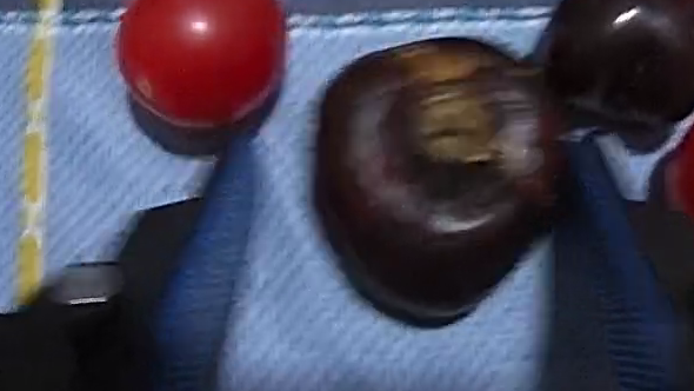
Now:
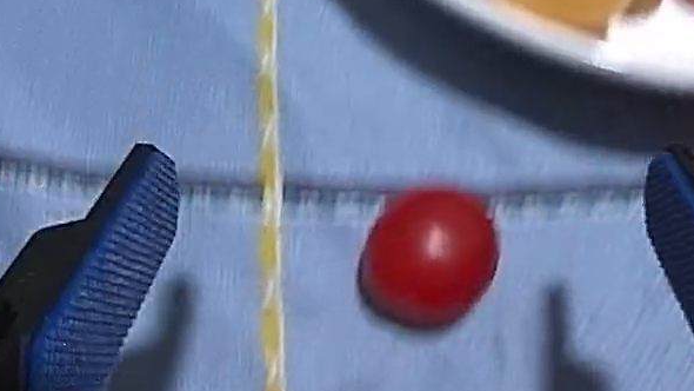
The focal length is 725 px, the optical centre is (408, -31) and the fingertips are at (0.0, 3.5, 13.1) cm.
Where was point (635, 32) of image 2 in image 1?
out of view
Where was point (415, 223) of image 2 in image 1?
[175, 1]
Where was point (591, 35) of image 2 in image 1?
out of view
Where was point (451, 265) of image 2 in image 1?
[216, 49]
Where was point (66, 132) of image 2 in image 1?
out of view
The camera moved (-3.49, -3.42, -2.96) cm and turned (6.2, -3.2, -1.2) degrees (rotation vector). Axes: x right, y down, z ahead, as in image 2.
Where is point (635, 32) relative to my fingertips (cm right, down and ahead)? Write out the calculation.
Same point in image 1: out of view, so can't triangulate
Depth: about 19.6 cm
Right of the camera: about 6.4 cm
Down from the camera: about 1.8 cm
From the fingertips = (right, down, depth) - fingertips = (6.4, 1.8, 19.6) - (0.0, 3.5, 13.1) = (6.4, -1.7, 6.5) cm
If I closed now, would that point be between the fingertips? no
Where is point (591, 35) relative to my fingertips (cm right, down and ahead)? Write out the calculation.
Same point in image 1: out of view, so can't triangulate
Depth: about 17.3 cm
Right of the camera = (x - centre x) * depth / focal length = (591 - 408) * 17.3 / 725 = 4.4 cm
Down from the camera = (y - centre y) * depth / focal length = (35 - (-31)) * 17.3 / 725 = 1.6 cm
From the fingertips = (right, down, depth) - fingertips = (4.4, 1.6, 17.3) - (0.0, 3.5, 13.1) = (4.4, -1.9, 4.2) cm
If I closed now, would that point be between the fingertips? no
